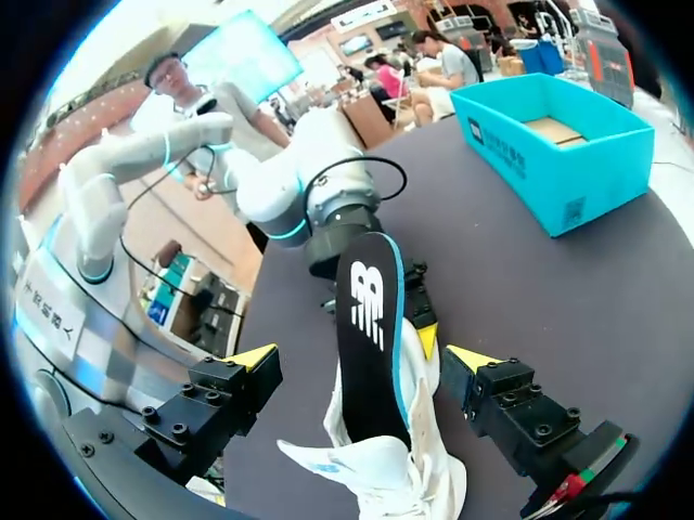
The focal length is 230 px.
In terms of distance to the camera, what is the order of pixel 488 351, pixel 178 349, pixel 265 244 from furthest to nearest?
pixel 265 244 > pixel 178 349 > pixel 488 351

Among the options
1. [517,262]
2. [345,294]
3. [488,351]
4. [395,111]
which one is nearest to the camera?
[345,294]

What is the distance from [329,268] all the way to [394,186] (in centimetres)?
36.5

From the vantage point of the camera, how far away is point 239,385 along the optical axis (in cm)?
6.7

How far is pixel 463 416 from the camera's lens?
0.189m

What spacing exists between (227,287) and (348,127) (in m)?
2.011

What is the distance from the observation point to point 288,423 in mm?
283

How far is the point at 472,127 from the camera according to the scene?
367 mm

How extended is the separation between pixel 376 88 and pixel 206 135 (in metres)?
3.012

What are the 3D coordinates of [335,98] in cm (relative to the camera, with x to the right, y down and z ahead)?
(-39.8, -254.6, 274.7)

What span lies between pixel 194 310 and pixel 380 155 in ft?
6.657

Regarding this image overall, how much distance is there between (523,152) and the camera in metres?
0.224

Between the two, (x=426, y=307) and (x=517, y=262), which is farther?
(x=517, y=262)

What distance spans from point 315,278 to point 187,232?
9.466 ft

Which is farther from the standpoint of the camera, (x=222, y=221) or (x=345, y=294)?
(x=222, y=221)

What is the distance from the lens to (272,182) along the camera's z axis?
0.974 ft

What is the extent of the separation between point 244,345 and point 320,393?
10.25 inches

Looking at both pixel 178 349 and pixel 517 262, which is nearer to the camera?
pixel 517 262

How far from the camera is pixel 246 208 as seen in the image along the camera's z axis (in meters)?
0.304

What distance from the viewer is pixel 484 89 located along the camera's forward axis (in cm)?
35.8

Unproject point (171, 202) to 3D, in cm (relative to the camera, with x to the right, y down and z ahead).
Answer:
(-245.0, -83.4, 209.8)

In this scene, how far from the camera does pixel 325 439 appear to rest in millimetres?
243

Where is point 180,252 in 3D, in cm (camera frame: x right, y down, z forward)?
(-156.4, -11.9, 151.3)
